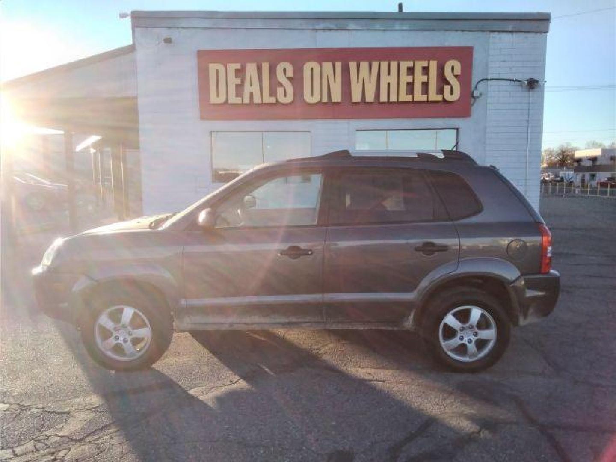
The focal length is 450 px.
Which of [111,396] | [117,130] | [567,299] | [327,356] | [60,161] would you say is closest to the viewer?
[111,396]

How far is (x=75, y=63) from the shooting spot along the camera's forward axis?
9.62 meters

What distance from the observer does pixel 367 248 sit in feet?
12.0

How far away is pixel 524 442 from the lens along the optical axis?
109 inches

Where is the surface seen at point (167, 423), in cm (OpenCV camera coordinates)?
(-94, 128, 300)

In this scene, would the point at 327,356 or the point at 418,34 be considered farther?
the point at 418,34

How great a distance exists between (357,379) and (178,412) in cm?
141

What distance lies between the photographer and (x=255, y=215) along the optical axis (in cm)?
420

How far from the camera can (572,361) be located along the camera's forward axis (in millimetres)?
4020

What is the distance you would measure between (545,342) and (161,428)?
368 centimetres

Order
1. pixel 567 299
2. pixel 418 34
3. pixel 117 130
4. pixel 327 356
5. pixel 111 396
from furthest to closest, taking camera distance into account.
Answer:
pixel 117 130 > pixel 418 34 > pixel 567 299 > pixel 327 356 > pixel 111 396

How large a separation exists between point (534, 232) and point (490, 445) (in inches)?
69.1

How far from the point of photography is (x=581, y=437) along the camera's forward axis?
2.82m

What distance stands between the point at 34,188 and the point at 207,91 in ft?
38.4

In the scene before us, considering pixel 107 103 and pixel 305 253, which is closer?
pixel 305 253

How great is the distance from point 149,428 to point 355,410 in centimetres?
139

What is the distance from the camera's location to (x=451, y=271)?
365cm

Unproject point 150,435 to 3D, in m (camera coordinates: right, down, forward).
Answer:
(-1.00, 1.30, 2.87)

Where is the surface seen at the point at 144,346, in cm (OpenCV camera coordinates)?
(-138, 97, 378)

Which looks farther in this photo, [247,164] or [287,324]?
[247,164]

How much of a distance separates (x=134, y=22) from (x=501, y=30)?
25.0ft

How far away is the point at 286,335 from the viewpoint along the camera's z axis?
182 inches

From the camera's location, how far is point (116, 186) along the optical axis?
1728 cm
